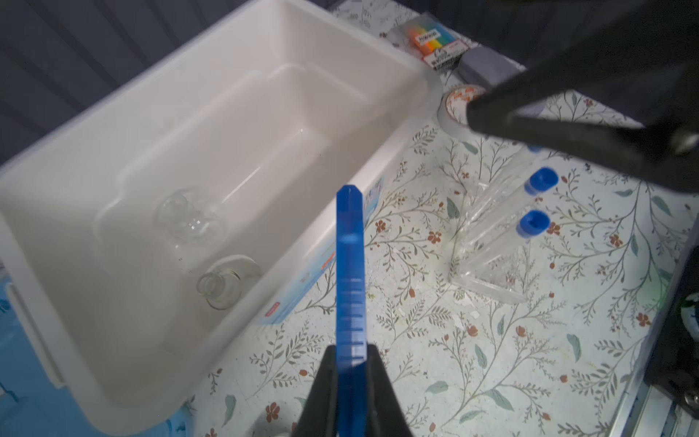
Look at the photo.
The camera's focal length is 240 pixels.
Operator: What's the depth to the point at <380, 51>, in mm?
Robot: 232
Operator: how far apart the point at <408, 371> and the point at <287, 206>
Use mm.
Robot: 256
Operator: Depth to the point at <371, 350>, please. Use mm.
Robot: 89
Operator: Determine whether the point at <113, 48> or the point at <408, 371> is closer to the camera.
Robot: point at <408, 371>
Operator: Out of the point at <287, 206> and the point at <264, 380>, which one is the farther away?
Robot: point at <287, 206>
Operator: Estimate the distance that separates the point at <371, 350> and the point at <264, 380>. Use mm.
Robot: 258
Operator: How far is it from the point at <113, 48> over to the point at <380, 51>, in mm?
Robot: 400
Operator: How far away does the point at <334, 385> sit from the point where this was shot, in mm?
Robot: 73
